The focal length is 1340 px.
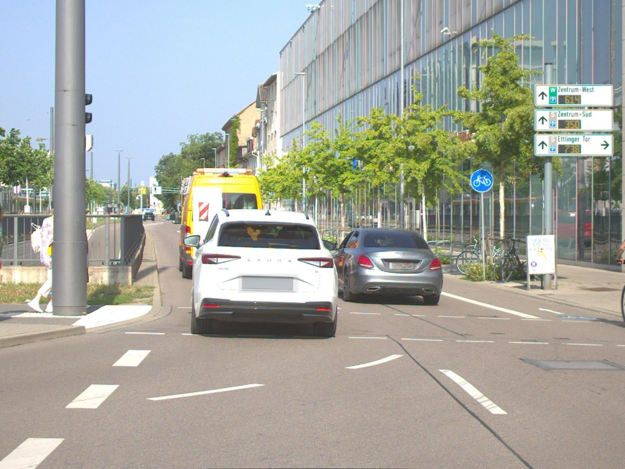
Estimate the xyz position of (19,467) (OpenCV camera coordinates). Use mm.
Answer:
(-1836, 1450, 8375)

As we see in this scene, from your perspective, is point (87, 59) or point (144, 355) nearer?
point (144, 355)

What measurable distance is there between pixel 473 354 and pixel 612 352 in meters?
2.11

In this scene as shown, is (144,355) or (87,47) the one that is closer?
(144,355)

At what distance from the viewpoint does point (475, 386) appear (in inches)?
509

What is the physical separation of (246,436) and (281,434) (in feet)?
0.97

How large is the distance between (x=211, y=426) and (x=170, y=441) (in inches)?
27.7

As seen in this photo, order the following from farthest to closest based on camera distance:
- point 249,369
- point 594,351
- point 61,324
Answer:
point 61,324 → point 594,351 → point 249,369

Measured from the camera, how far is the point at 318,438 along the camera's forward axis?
9.66 metres

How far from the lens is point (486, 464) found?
343 inches

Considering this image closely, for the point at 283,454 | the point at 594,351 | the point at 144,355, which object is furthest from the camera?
the point at 594,351

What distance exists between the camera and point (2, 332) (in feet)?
52.3

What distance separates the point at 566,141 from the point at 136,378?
64.2 feet

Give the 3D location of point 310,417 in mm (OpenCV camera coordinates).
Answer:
(-17, 1471, 10854)

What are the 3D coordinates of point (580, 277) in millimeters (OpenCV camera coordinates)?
(7173, 1146, 35855)

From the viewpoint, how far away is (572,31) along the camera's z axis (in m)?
42.9

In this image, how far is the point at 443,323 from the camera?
68.7ft

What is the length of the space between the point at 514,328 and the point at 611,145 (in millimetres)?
11342

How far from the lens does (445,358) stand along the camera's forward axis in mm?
15407

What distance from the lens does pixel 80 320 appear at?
61.7 ft

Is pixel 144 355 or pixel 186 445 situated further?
pixel 144 355

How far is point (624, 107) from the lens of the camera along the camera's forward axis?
38.1 m

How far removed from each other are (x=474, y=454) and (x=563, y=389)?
388 cm
